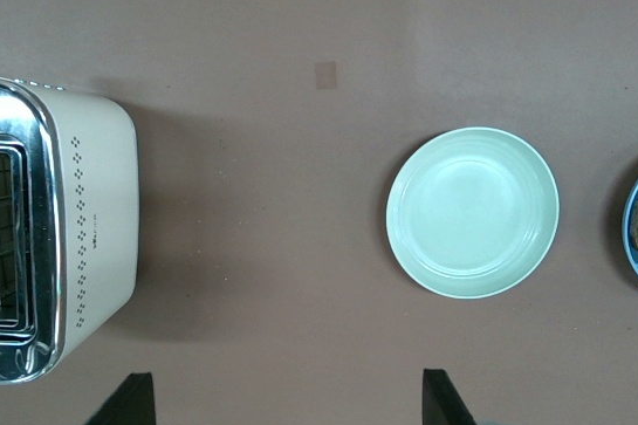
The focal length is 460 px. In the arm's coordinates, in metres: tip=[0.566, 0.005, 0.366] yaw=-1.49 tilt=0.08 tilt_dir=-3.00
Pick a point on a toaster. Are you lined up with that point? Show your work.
Toaster: pixel (41, 180)
Where the gripper would land: (309, 208)
Error right in the picture ~ -0.198 m
Error up in the picture ~ 0.058 m
Picture right, in the arm's axes = (cos(yaw), sin(yaw)) = (cos(-1.49), sin(-1.49)) = (0.081, -0.997)
Picture up, in the arm's axes = (-sin(yaw), cos(yaw)) = (0.997, 0.081)
Move = error right * picture right + error up * picture up = -0.198 * (0.081, -0.997) + 0.058 * (0.997, 0.081) = (0.042, 0.202) m
Goal = tip + move = (0.566, 0.005) + (0.042, 0.202) = (0.608, 0.207) m
Distance to move = sqrt(0.042**2 + 0.202**2) = 0.206 m
Lined up (within 0.02 m)? 0.206 >= 0.02, so no
